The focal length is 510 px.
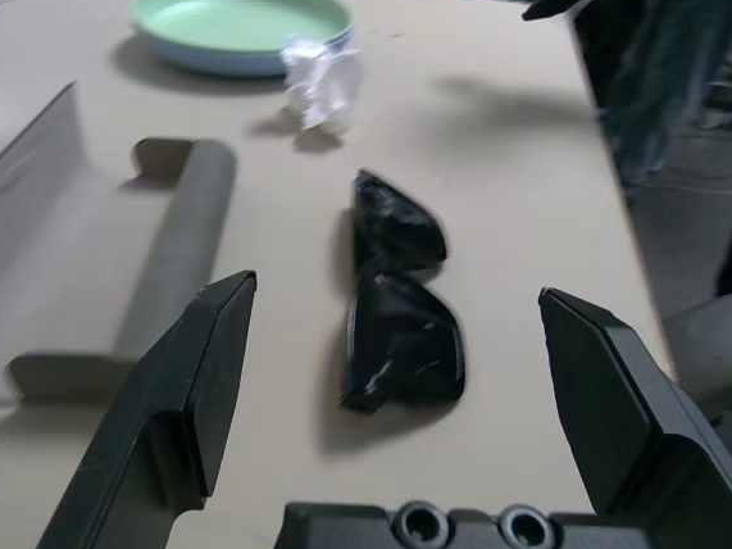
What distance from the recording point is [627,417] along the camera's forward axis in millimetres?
87

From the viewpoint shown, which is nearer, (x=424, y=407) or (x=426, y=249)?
(x=424, y=407)

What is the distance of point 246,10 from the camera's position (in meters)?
0.51

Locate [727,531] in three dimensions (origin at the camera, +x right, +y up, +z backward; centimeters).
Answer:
(4.9, -3.5, -7.0)

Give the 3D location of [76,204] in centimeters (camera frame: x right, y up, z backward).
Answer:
(-15.9, 3.8, -27.0)

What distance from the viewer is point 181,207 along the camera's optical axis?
0.24 m

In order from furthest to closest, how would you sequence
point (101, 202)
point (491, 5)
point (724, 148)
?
1. point (724, 148)
2. point (491, 5)
3. point (101, 202)

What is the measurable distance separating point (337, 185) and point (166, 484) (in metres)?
0.25

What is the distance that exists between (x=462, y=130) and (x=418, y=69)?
0.384 ft

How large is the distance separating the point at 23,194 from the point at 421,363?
19.0cm

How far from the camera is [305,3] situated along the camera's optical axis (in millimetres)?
516

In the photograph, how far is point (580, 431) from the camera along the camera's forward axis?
0.10 metres

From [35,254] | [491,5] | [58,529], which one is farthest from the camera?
[491,5]

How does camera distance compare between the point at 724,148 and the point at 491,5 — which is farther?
the point at 724,148

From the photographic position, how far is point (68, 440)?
0.18 meters

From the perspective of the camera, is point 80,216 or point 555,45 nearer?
point 80,216

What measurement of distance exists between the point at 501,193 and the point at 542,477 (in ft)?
0.63

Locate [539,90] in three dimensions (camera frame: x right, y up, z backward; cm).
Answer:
(15.9, 17.0, -46.6)

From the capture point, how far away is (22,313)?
8.41 inches

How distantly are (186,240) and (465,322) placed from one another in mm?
135

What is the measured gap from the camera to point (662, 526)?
0.08 m

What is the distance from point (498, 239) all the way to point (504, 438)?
12.8 cm

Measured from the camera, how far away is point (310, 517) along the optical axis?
58 millimetres
